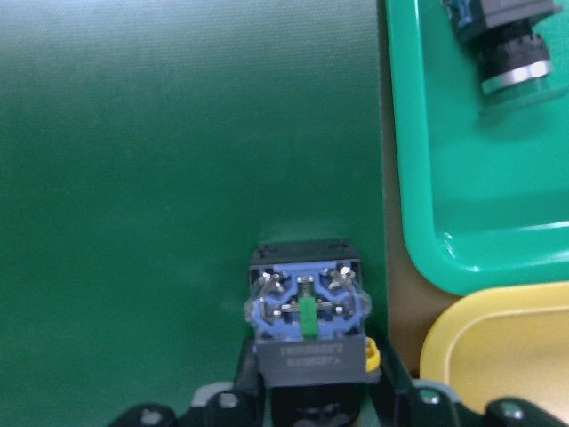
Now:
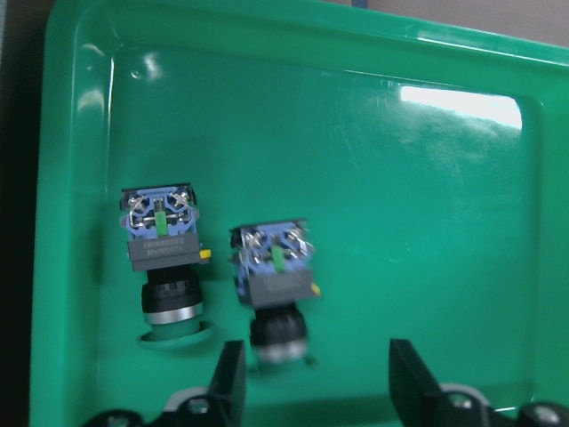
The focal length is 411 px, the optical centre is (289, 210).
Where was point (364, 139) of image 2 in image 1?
out of view
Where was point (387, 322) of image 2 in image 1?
out of view
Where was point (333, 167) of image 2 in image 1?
out of view
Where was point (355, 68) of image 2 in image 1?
out of view
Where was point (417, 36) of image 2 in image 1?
out of view
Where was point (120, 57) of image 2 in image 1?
out of view
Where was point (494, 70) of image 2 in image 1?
out of view
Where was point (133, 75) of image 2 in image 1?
out of view
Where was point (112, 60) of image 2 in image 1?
out of view
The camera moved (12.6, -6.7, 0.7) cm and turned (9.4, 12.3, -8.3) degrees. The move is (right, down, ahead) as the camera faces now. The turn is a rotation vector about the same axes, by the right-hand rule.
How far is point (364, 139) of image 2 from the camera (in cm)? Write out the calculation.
Match in image 1: out of view, so can't triangulate
Depth ≈ 25.4 cm
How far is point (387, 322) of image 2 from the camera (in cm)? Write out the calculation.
Match in image 1: out of view, so can't triangulate
Depth ≈ 25.8 cm
